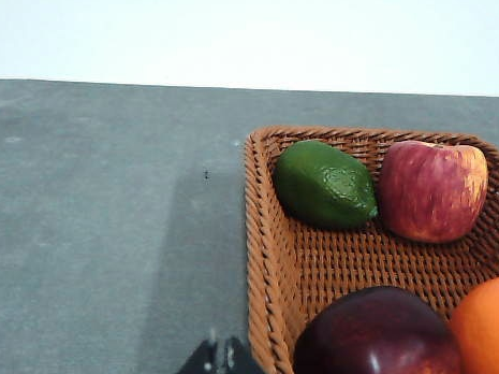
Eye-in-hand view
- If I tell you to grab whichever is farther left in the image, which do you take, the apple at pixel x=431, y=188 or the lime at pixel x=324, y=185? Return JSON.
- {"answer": "the lime"}
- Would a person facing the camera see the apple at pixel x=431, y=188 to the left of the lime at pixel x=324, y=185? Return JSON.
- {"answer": "yes"}
